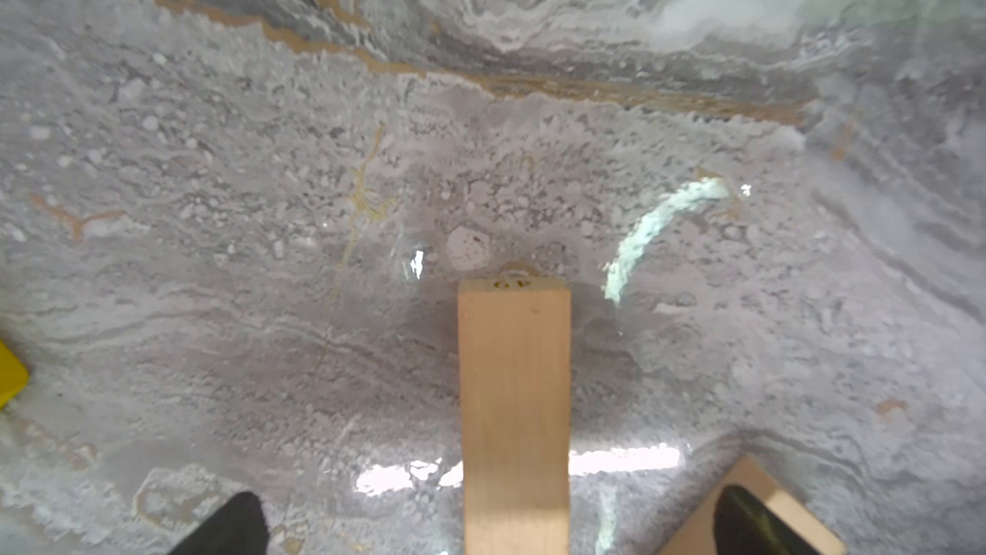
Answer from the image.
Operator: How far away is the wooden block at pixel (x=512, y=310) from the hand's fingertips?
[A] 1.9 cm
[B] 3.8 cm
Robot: B
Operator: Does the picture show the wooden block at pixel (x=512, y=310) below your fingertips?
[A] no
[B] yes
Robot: A
